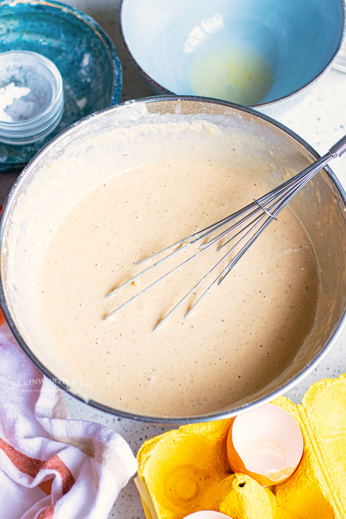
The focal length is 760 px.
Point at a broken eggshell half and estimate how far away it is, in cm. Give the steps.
Pixel: (265, 444)
Edges: (256, 408), (274, 484)
Size in the image = √((274 − 256)² + (484 − 408)²) = 78 px
True size ≈ 4.6 cm
Depth = focal length × true size ÷ size in the image = 760 × 4.6 ÷ 78 = 44.8 cm
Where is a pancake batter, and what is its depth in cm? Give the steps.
Pixel: (196, 341)
Edges: (44, 270), (313, 318)
Size in the image = √((313 − 44)² + (318 − 270)²) = 273 px
True size ≈ 17.0 cm
Depth = focal length × true size ÷ size in the image = 760 × 17.0 ÷ 273 = 47.3 cm
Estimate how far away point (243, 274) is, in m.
0.474
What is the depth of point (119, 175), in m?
0.510
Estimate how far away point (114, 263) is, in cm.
48.0
